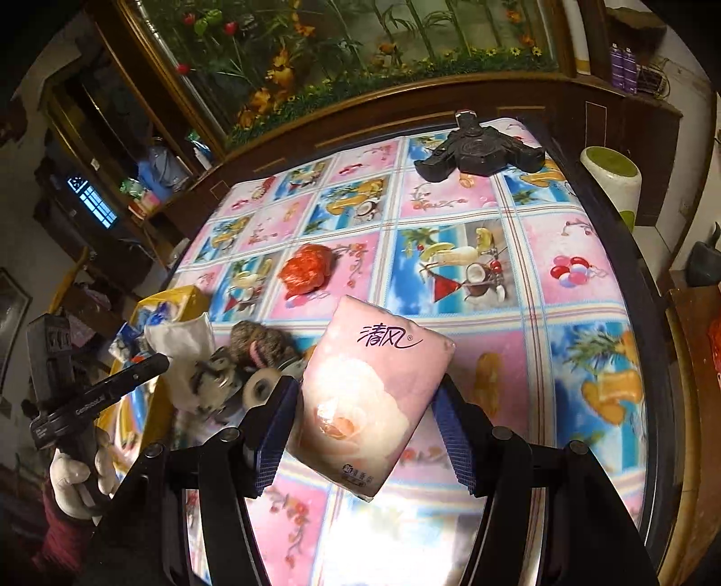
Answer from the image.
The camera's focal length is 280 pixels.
Camera-wise, the pink tissue pack at 372,392 or the table at 581,289, which is closer?
Answer:
The pink tissue pack is closer.
Give me the range from the camera to the surface at 415,201.
Answer:
It's about 353 mm away.
Relative to the camera, is the surface at 174,327 farther off than the surface at 515,237?
Answer:
no
Of the two, the surface at 577,292 and the surface at 297,341, which one is farther back?
Answer:
The farther one is the surface at 297,341.
